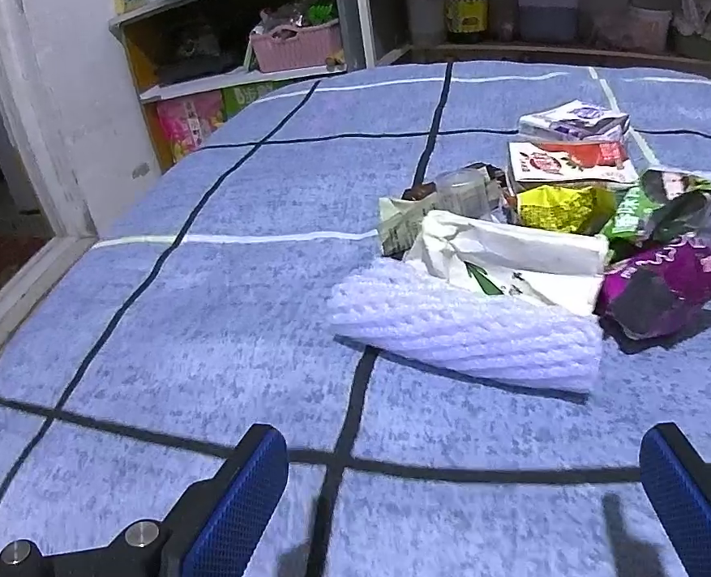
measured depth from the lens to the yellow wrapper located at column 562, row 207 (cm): 22.0
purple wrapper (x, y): column 667, row 288
